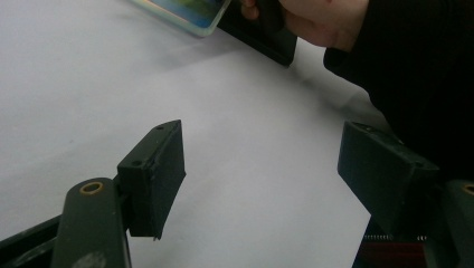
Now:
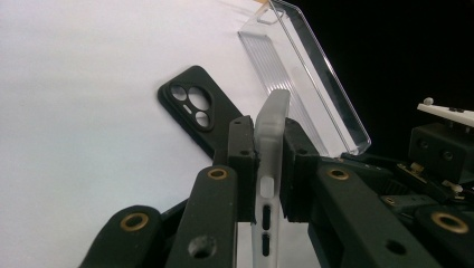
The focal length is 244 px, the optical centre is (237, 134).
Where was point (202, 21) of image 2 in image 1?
out of view
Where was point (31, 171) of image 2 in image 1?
[87, 45]
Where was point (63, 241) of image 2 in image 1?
[132, 88]
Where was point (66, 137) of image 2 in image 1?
[103, 23]
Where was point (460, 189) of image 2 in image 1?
out of view
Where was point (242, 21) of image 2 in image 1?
out of view
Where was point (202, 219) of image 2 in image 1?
on the gripper
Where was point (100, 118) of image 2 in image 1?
[123, 10]
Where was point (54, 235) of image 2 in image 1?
[123, 84]
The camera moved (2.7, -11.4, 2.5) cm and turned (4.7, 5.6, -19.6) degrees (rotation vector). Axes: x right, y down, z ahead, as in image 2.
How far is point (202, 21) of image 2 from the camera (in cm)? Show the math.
Match in image 1: out of view, so can't triangulate
Depth ~ 34.1 cm
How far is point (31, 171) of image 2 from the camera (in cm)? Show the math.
Match in image 1: (87, 45)
Lens distortion: small
Without the rotation = (87, 45) rotated by (-4.7, -5.6, 19.6) degrees = (96, 12)
Disparity in y = 12 - 171 = -159 px
Pixels from centre = 12 - 134 = -122 px
Depth = (focal length * move down - pixels from centre * move ahead) / disparity = (244 * (-11.4) - (-122) * 2.5) / (-159) = (-2781.6 - (-305)) / (-159) = -2476.6 / (-159) = 15.6 cm
